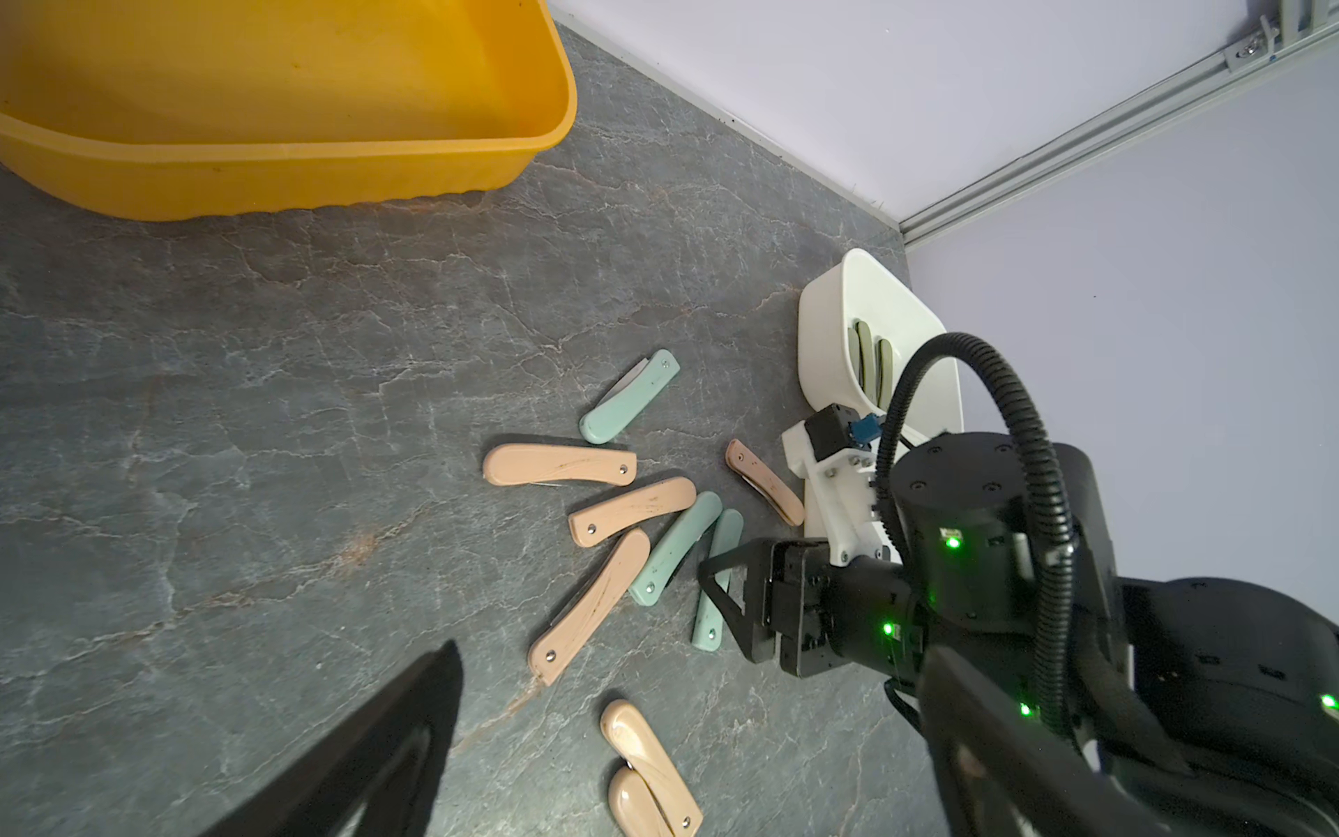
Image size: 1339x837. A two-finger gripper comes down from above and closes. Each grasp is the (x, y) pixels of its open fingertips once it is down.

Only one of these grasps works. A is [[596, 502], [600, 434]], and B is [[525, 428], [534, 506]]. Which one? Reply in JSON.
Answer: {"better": "B", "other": "blocked"}

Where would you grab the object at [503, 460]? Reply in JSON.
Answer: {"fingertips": [[563, 431], [563, 499]]}

